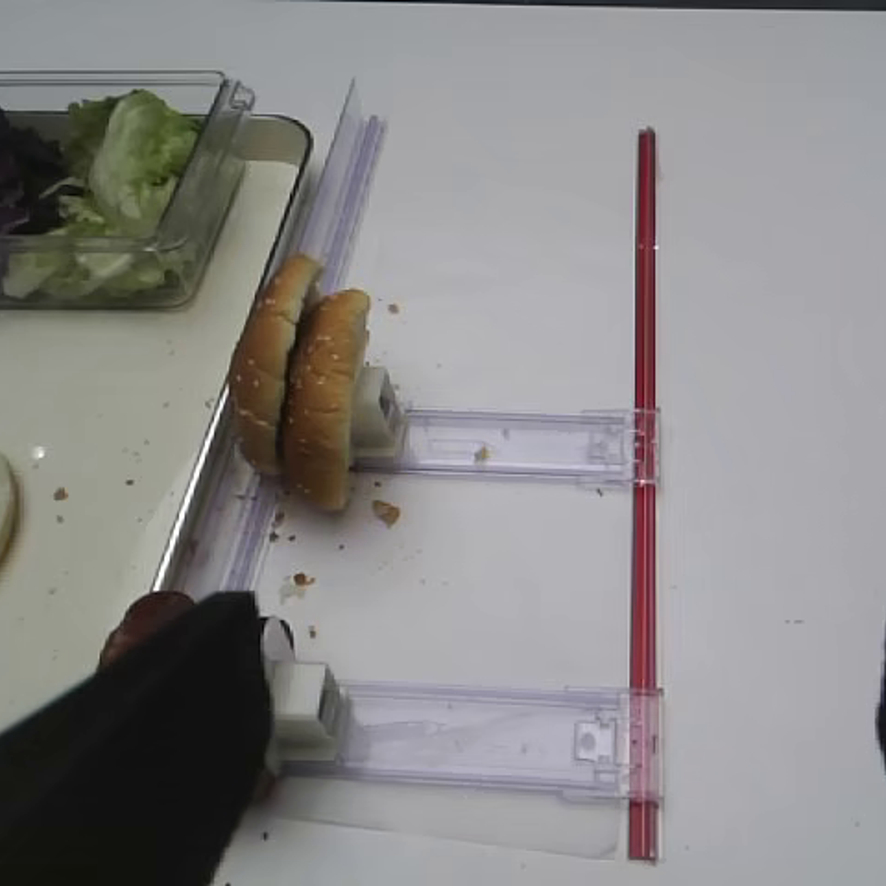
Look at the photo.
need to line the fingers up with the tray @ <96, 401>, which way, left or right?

Left

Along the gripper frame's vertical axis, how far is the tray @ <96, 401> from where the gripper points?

Down: 0.075m

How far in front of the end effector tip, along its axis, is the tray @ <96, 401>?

0.296m

